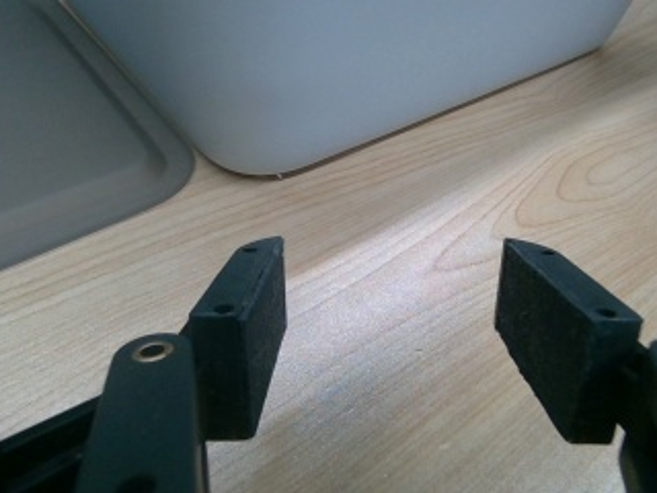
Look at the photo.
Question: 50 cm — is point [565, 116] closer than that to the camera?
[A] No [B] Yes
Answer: [B]

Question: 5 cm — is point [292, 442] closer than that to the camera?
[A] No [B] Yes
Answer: [A]

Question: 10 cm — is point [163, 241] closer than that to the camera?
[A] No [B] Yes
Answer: [A]

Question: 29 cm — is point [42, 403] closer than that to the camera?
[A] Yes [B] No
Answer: [A]

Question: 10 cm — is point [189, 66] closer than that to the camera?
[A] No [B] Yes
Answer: [A]

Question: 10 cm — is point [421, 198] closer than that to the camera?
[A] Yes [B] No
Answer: [B]

